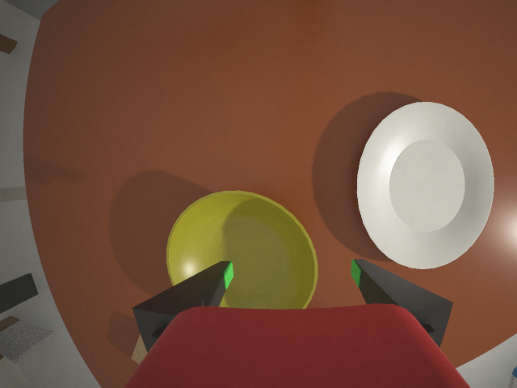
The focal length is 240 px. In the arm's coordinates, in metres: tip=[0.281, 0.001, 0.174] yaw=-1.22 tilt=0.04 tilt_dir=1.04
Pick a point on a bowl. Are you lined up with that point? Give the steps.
Bowl: at (252, 247)
Going straight down, the gripper lands at: (293, 234)
Error right in the image ≈ -0.047 m
Error up in the image ≈ -0.020 m
Image right, in the arm's axes = (cos(yaw), sin(yaw)) = (cos(-1.22), sin(-1.22)) = (0.344, -0.939)
Image up, in the arm's axes = (-sin(yaw), cos(yaw)) = (0.939, 0.344)
Move = error right × image right + error up × image up = -0.047 × (0.344, -0.939) + (-0.020) × (0.939, 0.344) = (-0.035, 0.037) m
Goal = tip + move = (0.281, 0.001) + (-0.035, 0.037) = (0.246, 0.038) m
Length of the move = √((-0.035)² + 0.037²) = 0.051 m
Lined up (within 0.02 m)? 0.051 ≥ 0.02, so no
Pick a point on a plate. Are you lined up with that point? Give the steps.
Plate: at (425, 185)
Going straight down, the gripper lands at: (293, 234)
Error right in the image ≈ 0.157 m
Error up in the image ≈ 0.048 m
Image right, in the arm's axes = (cos(yaw), sin(yaw)) = (cos(-1.22), sin(-1.22)) = (0.344, -0.939)
Image up, in the arm's axes = (-sin(yaw), cos(yaw)) = (0.939, 0.344)
Move = error right × image right + error up × image up = 0.157 × (0.344, -0.939) + 0.048 × (0.939, 0.344) = (0.099, -0.131) m
Goal = tip + move = (0.281, 0.001) + (0.099, -0.131) = (0.380, -0.130) m
Length of the move = √(0.099² + (-0.131)²) = 0.164 m
Lined up (within 0.02 m)? 0.164 ≥ 0.02, so no
